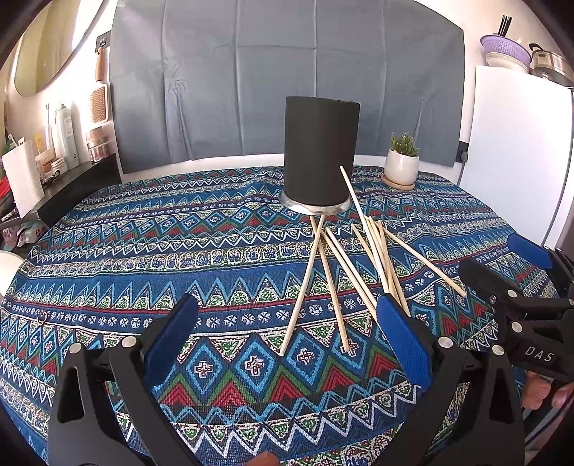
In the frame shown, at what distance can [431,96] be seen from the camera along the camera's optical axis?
513 millimetres

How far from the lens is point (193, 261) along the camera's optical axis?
0.224 m

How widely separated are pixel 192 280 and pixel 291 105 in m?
0.245

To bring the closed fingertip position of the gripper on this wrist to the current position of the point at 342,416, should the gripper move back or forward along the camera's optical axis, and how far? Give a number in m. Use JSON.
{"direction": "back", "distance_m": 0.028}

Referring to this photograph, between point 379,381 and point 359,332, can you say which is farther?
point 359,332

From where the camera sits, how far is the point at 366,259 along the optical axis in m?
0.238

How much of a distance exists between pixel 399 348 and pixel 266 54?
62.0cm

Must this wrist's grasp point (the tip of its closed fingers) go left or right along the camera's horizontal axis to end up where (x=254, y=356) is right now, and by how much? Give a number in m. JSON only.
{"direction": "left", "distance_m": 0.023}

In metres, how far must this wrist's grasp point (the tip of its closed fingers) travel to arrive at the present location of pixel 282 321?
0.054

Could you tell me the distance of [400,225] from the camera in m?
0.300

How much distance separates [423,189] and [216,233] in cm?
45.4

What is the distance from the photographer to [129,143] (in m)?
0.488

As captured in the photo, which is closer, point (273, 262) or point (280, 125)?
point (273, 262)

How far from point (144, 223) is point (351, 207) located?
0.328 m

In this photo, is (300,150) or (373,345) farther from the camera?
(300,150)

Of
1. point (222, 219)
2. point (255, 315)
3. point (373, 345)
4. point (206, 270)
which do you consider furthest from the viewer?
point (222, 219)

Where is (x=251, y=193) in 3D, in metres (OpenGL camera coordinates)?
(-0.057, 0.066, -0.358)

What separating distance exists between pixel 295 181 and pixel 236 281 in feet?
0.567

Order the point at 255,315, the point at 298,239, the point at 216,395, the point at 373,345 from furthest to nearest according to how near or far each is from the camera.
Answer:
the point at 298,239, the point at 255,315, the point at 373,345, the point at 216,395

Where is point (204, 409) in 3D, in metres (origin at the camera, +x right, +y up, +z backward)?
(-0.053, -0.115, -0.103)

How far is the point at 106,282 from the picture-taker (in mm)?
185

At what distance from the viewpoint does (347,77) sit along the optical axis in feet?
1.572

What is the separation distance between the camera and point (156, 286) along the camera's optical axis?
193 millimetres

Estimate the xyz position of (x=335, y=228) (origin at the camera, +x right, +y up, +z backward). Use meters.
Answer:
(0.066, 0.008, -0.289)

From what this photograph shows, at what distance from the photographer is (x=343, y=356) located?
143mm

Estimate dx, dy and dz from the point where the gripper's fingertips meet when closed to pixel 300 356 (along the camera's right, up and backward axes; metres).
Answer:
(0.011, -0.055, -0.014)

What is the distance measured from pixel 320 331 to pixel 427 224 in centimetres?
25.8
